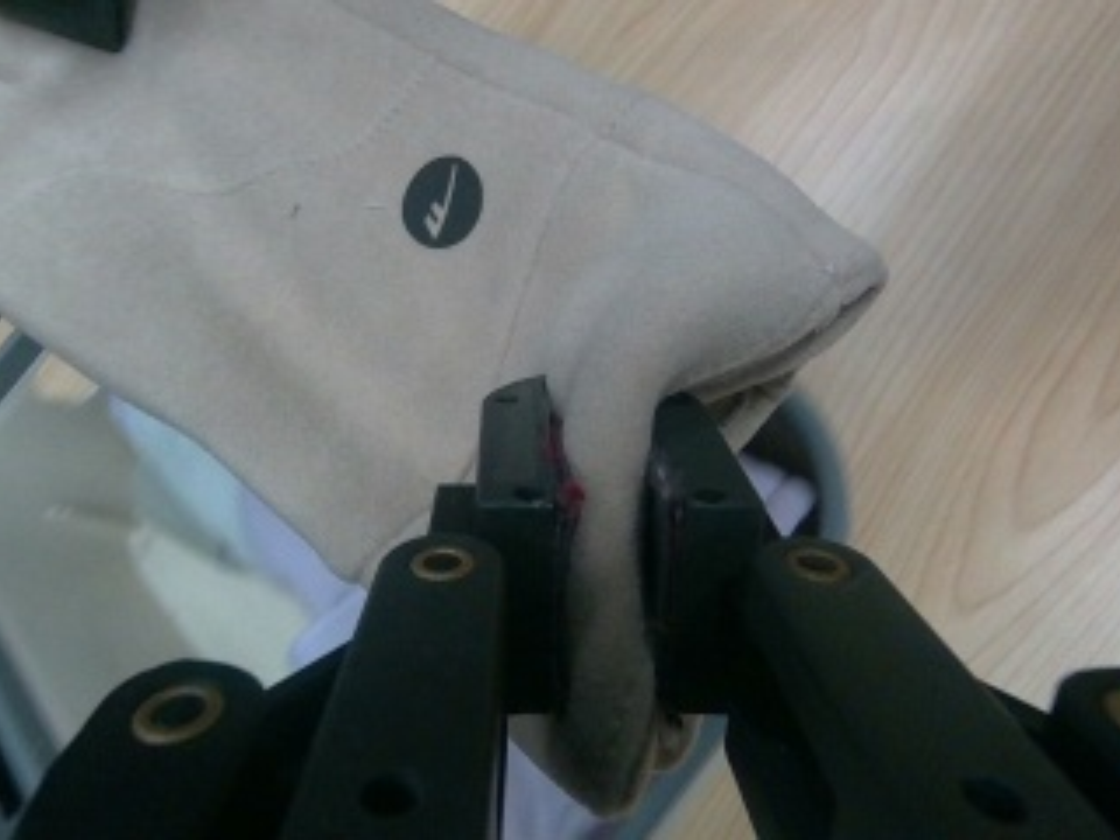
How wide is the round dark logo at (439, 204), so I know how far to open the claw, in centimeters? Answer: I'd estimate 1.4 cm.
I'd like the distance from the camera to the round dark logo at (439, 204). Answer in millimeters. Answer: It's roughly 133 mm from the lens.
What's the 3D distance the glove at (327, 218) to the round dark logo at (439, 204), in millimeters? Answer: Just about 20 mm.
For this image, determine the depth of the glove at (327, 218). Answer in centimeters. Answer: 13.4 cm.
